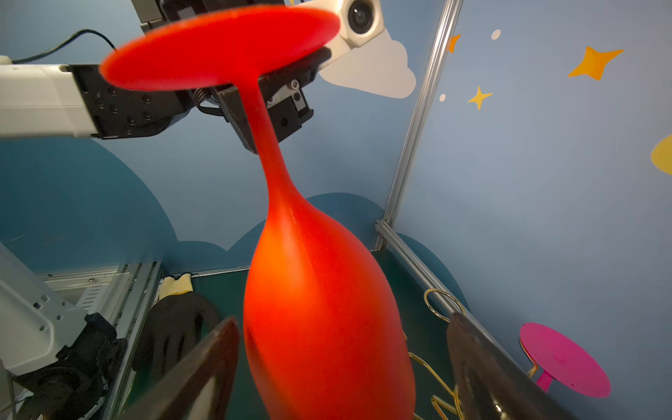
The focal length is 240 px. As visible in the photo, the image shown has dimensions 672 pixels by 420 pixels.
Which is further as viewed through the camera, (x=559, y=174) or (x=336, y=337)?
(x=559, y=174)

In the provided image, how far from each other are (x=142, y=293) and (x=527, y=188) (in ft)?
2.98

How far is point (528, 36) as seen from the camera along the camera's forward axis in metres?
0.49

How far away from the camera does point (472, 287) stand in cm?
61.3

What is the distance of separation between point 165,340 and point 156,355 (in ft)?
0.08

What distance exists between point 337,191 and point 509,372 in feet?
2.35

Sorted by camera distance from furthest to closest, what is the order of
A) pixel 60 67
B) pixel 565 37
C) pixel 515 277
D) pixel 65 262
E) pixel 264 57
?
pixel 65 262 > pixel 515 277 > pixel 565 37 > pixel 60 67 > pixel 264 57

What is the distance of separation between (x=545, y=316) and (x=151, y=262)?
3.123 ft

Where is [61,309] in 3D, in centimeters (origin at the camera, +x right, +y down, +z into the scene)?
(-37.4, 14.9, 32.0)

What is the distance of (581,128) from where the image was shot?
41.9cm

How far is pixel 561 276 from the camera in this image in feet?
1.47

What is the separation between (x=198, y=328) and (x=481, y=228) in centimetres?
69.5

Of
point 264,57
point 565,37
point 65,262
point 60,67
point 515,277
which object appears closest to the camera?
point 264,57

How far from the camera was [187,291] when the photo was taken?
22.43 inches

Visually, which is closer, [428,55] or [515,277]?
[515,277]

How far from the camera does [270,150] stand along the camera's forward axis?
0.09 m

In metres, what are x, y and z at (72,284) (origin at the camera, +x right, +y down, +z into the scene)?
(-0.621, 0.203, 0.552)

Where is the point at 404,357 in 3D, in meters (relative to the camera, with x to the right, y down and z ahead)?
(0.029, 0.067, 0.102)

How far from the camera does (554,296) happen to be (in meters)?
0.46

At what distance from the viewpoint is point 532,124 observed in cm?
48.6

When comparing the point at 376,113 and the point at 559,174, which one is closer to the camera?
the point at 559,174

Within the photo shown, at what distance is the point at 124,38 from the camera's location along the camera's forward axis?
1.485ft

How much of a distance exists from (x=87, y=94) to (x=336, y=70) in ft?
1.71
